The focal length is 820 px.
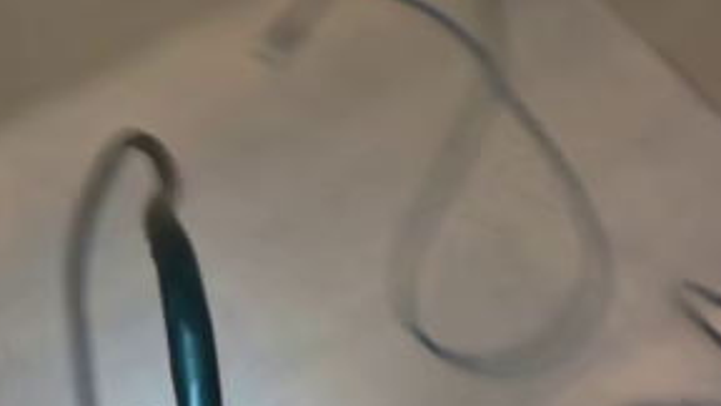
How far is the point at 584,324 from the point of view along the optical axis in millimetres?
539

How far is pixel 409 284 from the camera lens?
54.0cm

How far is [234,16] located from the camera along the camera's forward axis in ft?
2.024

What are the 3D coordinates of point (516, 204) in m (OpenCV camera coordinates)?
(0.102, 0.002, 0.570)

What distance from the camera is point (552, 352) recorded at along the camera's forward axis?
529mm

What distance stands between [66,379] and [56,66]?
0.222 metres

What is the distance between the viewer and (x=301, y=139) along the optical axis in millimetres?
578

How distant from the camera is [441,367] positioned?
1.702ft

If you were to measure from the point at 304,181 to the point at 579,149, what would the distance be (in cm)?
19.1

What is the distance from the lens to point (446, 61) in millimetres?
613

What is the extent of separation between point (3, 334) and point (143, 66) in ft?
0.725

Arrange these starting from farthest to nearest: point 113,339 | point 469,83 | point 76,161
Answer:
point 469,83, point 76,161, point 113,339

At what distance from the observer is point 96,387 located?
0.494 metres

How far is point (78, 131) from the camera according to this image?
0.567 metres

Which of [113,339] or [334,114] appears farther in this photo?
[334,114]

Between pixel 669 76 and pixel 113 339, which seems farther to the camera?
pixel 669 76

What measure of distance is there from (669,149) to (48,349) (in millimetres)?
441

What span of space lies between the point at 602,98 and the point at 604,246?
0.113 metres

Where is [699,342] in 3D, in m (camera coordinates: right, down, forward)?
(0.209, 0.088, 0.541)

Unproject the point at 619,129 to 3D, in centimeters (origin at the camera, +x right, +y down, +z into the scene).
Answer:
(17.6, -5.0, 60.0)

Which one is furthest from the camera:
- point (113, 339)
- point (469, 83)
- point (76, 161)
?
point (469, 83)

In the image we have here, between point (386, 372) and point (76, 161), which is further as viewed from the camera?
point (76, 161)

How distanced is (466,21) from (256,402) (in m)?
0.321
